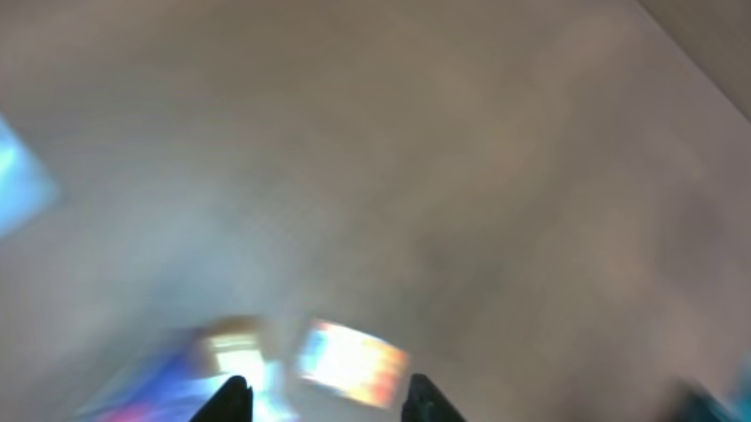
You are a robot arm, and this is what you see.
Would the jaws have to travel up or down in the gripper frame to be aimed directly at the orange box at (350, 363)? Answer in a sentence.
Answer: Move the gripper down.
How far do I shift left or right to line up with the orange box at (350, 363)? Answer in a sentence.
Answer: I'd say 2.9cm right.
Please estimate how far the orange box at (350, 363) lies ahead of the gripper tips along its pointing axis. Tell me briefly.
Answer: Looks like 24.5cm.
